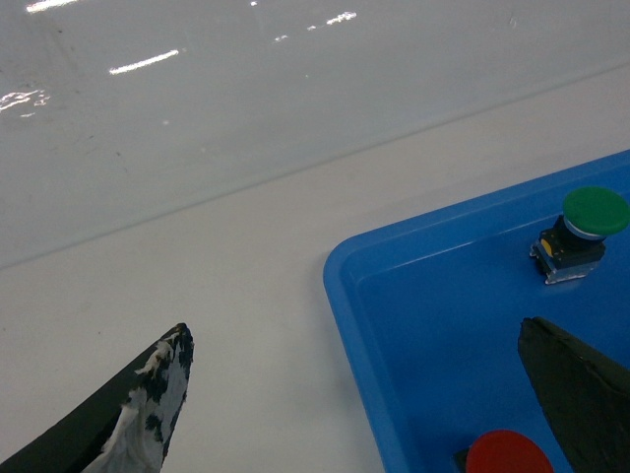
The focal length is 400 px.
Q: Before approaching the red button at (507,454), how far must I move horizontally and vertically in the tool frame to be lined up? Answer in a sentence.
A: The gripper should go 7.8 centimeters to the right and 10.8 centimeters down.
